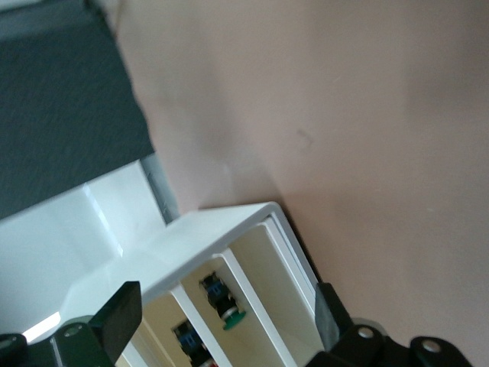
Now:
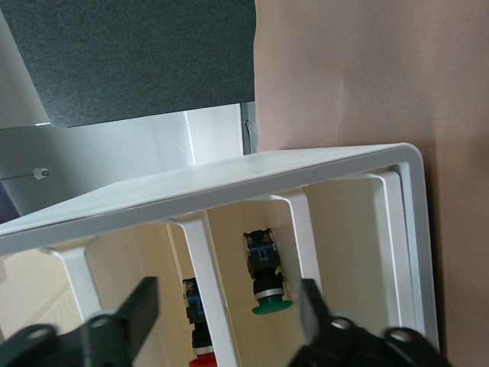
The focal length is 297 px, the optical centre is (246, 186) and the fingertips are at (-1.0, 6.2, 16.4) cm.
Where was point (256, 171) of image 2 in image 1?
[198, 243]
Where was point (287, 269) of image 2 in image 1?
[234, 292]
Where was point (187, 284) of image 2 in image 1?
[176, 332]
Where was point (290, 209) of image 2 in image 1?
[224, 259]
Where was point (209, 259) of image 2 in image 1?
[193, 306]
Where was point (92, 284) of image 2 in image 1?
[140, 356]
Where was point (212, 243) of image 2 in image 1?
[189, 296]
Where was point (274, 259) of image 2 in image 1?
[224, 289]
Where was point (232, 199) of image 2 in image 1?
[194, 267]
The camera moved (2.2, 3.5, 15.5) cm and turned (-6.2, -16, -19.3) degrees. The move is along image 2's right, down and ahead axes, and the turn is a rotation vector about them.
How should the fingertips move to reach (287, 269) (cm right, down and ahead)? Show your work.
In image 1: (234, 292)
Lens distortion: small
With the camera's turn undone = (234, 292) rotated by (6.2, 16, 19.3) degrees = (287, 263)
Shift in y = 263 - 269 = -6 px, too small to triangulate
Depth: about 28.0 cm
Right of the camera = (x - centre x) * depth / focal length = (287 - 246) * 28.0 / 297 = 3.9 cm
Down from the camera = (y - centre y) * depth / focal length = (269 - 186) * 28.0 / 297 = 7.8 cm
From the fingertips = (right, down, depth) - fingertips = (3.9, 7.8, 28.0) - (-1.0, 6.2, 16.4) = (4.9, 1.6, 11.6) cm
Would the fingertips close on that exact spot? no
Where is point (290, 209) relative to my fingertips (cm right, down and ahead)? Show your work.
In image 1: (224, 259)
Lens distortion: small
With the camera's turn undone = (224, 259) rotated by (6.2, 16, 19.3) degrees = (288, 229)
Shift in y = 229 - 209 = 20 px
Pixels from centre = 229 - 186 = 43 px
Depth = (focal length * move down - pixels from centre * move ahead) / shift = (297 * 3.5 - 43 * 15.5) / 20 = (1039.5 - 666.5) / 20 = 373 / 20 = 18.6 cm
Right of the camera = (x - centre x) * depth / focal length = (290 - 246) * 18.6 / 297 = 2.8 cm
Down from the camera = (y - centre y) * depth / focal length = (209 - 186) * 18.6 / 297 = 1.4 cm
From the fingertips = (right, down, depth) - fingertips = (2.8, 1.4, 18.6) - (-1.0, 6.2, 16.4) = (3.8, -4.8, 2.2) cm
Would the fingertips close on that exact spot? no
